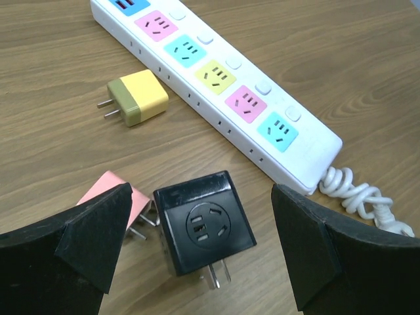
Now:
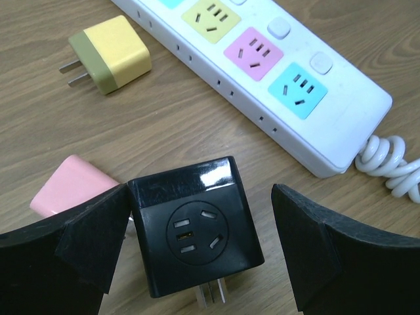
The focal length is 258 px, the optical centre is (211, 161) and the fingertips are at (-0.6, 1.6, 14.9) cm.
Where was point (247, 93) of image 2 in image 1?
[241, 131]
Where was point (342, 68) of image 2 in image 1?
[307, 118]
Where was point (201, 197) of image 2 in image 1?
[209, 199]
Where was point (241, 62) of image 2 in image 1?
[237, 109]
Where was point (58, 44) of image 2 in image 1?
[92, 85]
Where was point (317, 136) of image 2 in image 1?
[293, 165]
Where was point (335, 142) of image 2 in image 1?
[305, 169]
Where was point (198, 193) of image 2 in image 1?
[206, 197]
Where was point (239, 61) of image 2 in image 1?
[236, 108]
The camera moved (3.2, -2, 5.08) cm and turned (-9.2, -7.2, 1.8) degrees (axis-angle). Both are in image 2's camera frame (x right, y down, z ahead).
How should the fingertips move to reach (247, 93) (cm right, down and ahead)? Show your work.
Match in image 1: (241, 131)
Lens distortion: small
Without the rotation = (241, 131) rotated by (9.2, 7.2, -1.8) degrees = (274, 85)
Shift in x = 274 - 247 = 27 px
Pixels from centre = 274 - 211 = 63 px
Depth = (focal length * move right - pixels from centre * move ahead) / shift = (258 * 3.2 - 63 * 5.08) / 27 = (825.6 - 320.04) / 27 = 505.56 / 27 = 18.7 cm
Right of the camera = (x - centre x) * depth / focal length = (247 - 211) * 18.7 / 258 = 2.6 cm
Down from the camera = (y - centre y) * depth / focal length = (93 - 161) * 18.7 / 258 = -4.9 cm
From the fingertips = (right, down, depth) - fingertips = (2.6, -4.9, 18.7) - (-0.6, 1.6, 14.9) = (3.2, -6.5, 3.8) cm
Would closing now pinch that exact spot? no
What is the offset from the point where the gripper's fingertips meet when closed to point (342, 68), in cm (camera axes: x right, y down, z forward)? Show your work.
Match in image 1: (307, 118)
Lens distortion: small
Without the rotation = (307, 118) rotated by (9.2, 7.2, -1.8) degrees = (349, 66)
Shift in x = 349 - 342 = 7 px, too small to triangulate
Estimated depth: about 19.0 cm
Right of the camera: about 9.8 cm
Down from the camera: about -6.9 cm
From the fingertips = (right, down, depth) - fingertips = (9.8, -6.9, 19.0) - (-0.6, 1.6, 14.9) = (10.4, -8.5, 4.1) cm
Would closing now pinch that exact spot? no
